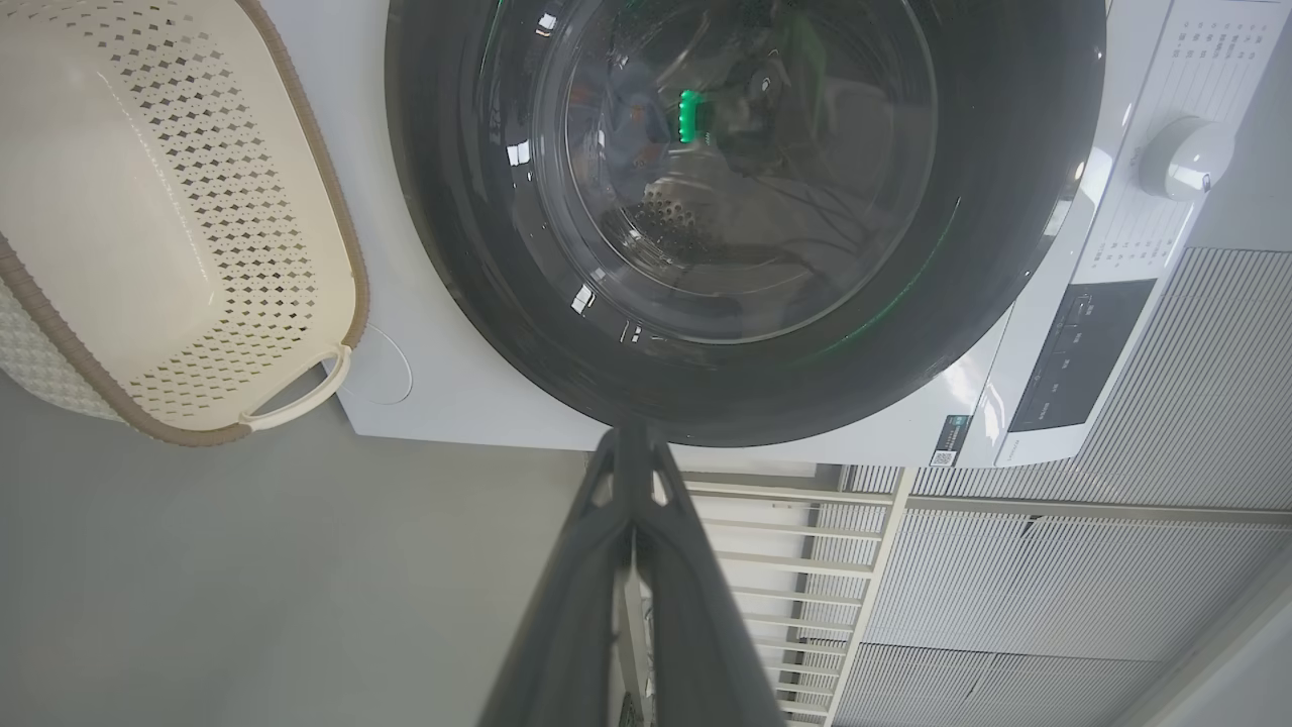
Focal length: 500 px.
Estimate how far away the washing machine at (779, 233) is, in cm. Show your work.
Actual size ≈ 65.1 cm
Endpoints: (358, 233), (1188, 233)
Size in the image = 1188 - 358 = 830 px
Distance from the camera = focal length × actual size / size in the image = 500 × 65.1 / 830 = 39.2 cm
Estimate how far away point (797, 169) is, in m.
0.378
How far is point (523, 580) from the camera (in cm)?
107.7
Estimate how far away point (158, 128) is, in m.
0.371
